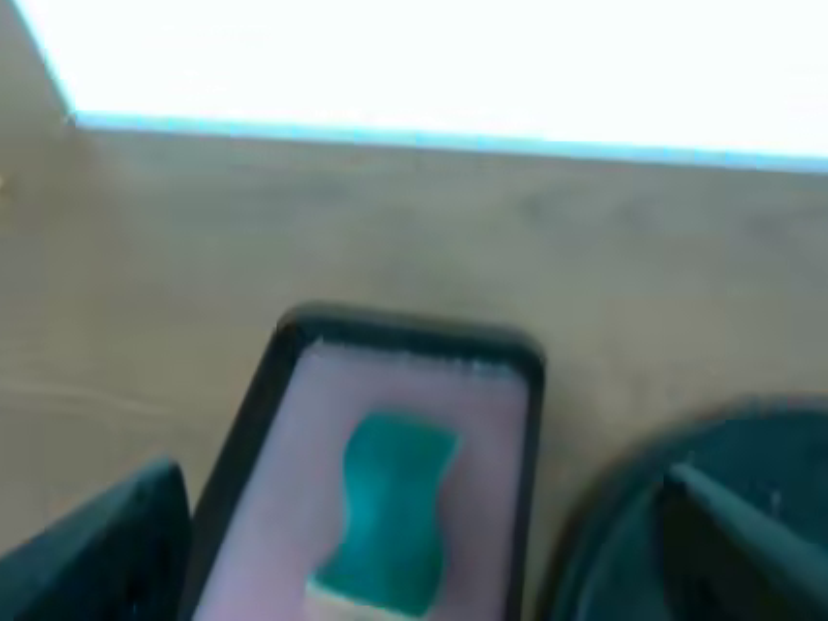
Sideways adjustment for the black tray at <527, 465>?
Right: 67 mm
tcp to the sponge at <420, 486> along the approach axis, how far
Around 203 mm
